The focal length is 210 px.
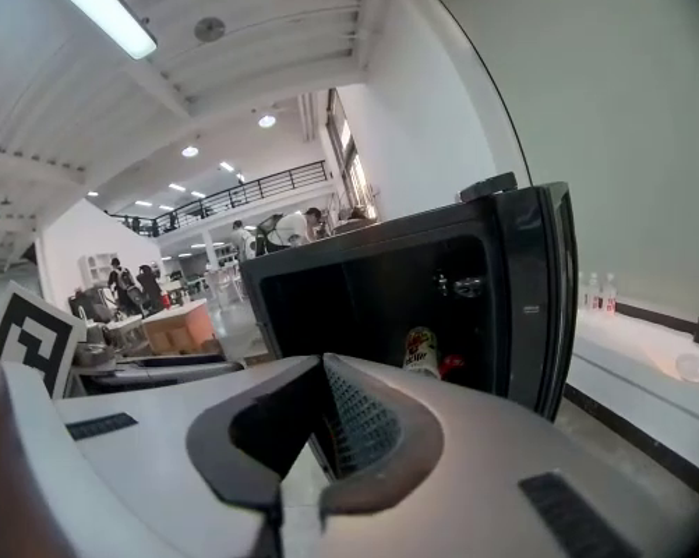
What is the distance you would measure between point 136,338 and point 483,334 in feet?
13.374

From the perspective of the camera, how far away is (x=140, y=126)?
1.493 meters

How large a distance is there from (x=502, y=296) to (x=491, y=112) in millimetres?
1414

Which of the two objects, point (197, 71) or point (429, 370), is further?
point (197, 71)

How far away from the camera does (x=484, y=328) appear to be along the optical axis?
326mm

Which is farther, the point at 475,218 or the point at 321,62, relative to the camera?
the point at 321,62

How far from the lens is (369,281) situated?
2.254ft

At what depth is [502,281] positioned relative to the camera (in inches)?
10.07

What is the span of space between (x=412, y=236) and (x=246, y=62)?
2838mm

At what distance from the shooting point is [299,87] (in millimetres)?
1905

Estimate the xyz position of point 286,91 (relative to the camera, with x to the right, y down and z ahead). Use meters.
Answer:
(-0.702, -2.279, 1.902)

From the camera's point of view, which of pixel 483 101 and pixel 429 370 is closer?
pixel 429 370

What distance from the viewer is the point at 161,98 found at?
1143 mm

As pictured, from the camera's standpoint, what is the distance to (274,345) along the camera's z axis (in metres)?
0.417

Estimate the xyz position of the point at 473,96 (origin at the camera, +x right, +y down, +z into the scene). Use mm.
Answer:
(819, -1085, 953)

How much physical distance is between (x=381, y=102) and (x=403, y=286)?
2554 mm

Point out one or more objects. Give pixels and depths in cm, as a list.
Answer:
- pale label (419,348): 55.8 cm

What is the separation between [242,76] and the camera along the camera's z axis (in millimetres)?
1609
